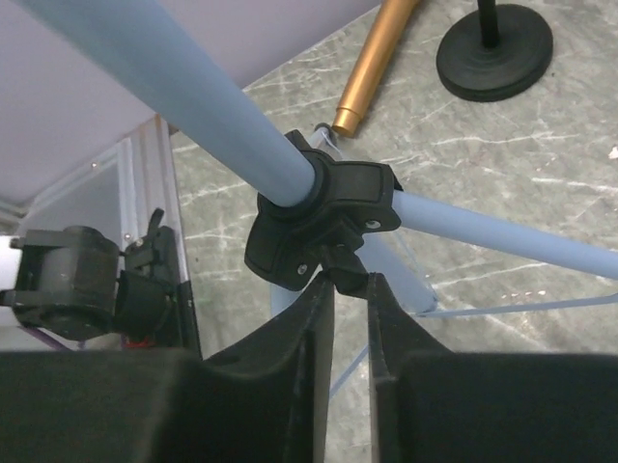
The gold-brown microphone @ [370, 69] — how far ahead of the fingertips along the approach axis, in inches?
Answer:
Roughly 13.5 inches ahead of the tips.
fingers to the black round-based mic stand @ [494, 52] how far
(Unit: inches)
Answer:
13.8 inches away.
